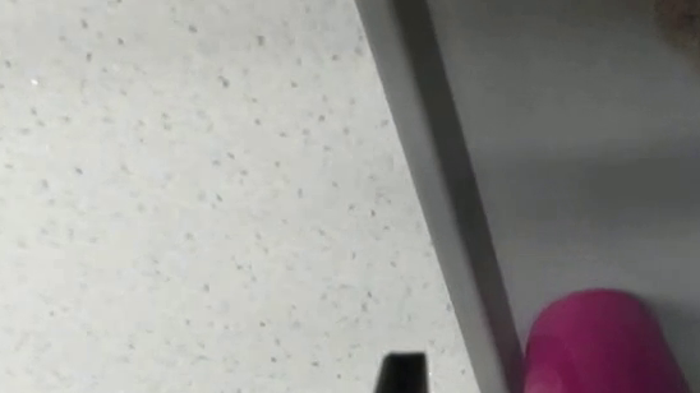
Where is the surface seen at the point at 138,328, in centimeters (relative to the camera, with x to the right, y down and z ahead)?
(-8.5, 5.5, 40.0)

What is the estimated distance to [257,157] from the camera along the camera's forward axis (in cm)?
35.5

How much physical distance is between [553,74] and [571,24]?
1.9 centimetres

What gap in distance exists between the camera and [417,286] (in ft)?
1.248

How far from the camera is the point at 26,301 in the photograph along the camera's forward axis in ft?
1.298

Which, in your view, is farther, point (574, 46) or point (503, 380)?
point (503, 380)

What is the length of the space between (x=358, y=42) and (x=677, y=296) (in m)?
0.168

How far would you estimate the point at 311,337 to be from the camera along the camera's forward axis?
15.63 inches

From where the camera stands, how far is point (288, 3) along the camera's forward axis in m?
0.324

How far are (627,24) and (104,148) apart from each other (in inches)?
7.53

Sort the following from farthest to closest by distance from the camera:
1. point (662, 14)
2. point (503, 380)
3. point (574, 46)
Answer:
point (503, 380)
point (574, 46)
point (662, 14)

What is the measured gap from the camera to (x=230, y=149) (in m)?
0.354

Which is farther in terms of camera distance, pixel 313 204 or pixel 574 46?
pixel 313 204

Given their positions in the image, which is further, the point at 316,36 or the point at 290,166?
the point at 290,166

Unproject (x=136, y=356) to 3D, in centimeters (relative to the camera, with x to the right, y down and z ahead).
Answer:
(-8.8, 6.8, 40.7)

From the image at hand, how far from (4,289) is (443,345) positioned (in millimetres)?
176

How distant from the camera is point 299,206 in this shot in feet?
1.194

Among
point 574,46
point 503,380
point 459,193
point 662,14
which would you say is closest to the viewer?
point 662,14

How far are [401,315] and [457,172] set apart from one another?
7.4cm

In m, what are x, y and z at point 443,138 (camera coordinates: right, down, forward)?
(0.034, -0.021, 0.340)

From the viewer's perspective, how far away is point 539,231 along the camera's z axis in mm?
360

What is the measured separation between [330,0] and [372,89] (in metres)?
0.034

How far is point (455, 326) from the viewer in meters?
0.389
